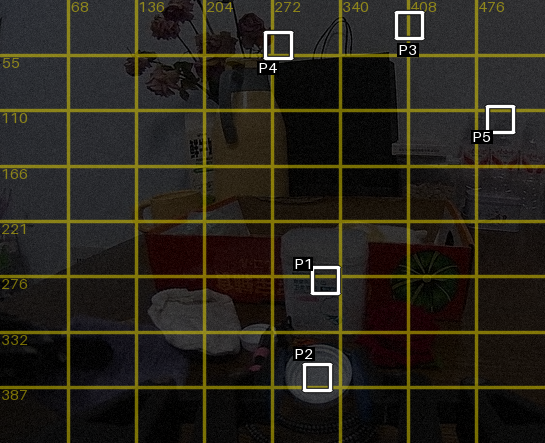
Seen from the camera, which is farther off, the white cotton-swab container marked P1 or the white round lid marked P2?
the white cotton-swab container
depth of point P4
0.798 m
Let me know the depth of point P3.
0.662 m
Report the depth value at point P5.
0.605 m
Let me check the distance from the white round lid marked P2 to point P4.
0.835 m
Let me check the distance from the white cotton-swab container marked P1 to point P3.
0.672 m
